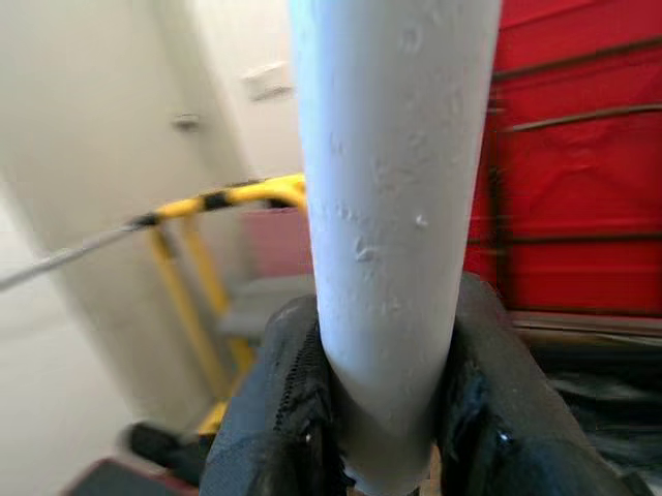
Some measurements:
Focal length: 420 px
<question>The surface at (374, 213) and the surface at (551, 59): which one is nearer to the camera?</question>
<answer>the surface at (374, 213)</answer>
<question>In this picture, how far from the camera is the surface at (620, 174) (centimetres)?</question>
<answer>around 85.2 cm</answer>
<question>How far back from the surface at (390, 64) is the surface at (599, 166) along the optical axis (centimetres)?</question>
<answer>around 81.2 cm</answer>
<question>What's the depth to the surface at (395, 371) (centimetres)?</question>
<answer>around 6.4 cm</answer>
